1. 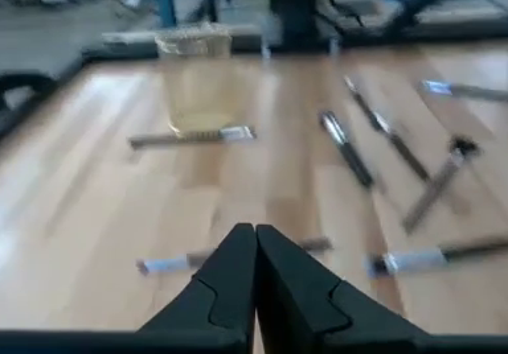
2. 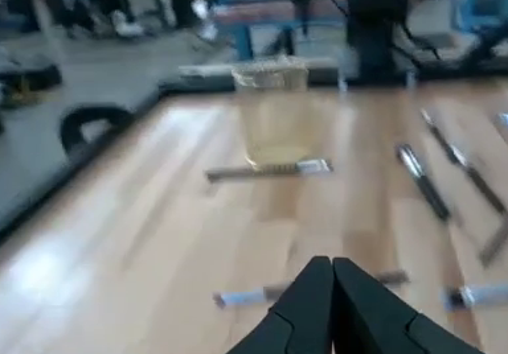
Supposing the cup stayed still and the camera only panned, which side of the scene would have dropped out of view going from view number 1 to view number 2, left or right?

Right

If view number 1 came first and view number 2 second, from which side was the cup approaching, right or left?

Left

